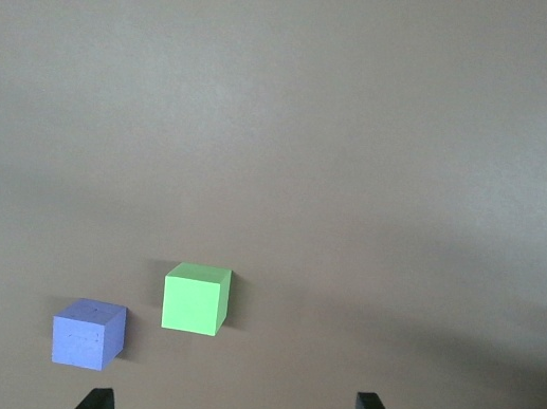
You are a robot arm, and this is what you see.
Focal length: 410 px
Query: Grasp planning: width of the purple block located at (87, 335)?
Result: 8.6 cm.
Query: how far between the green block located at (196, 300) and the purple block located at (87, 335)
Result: 13.9 cm.
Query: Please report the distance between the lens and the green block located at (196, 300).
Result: 43.7 cm.
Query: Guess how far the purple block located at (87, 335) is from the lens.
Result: 46.6 cm.
